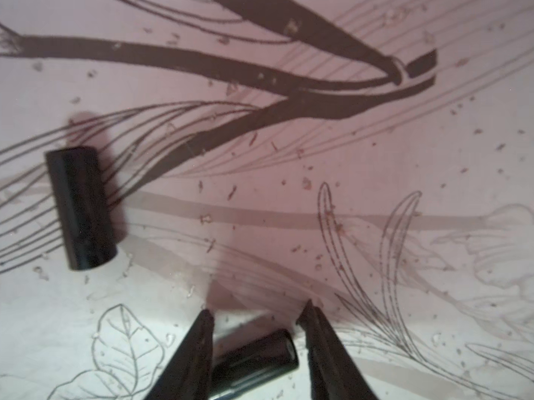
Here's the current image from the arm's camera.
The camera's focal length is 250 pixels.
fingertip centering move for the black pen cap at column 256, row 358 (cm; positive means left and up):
0.0, -1.1
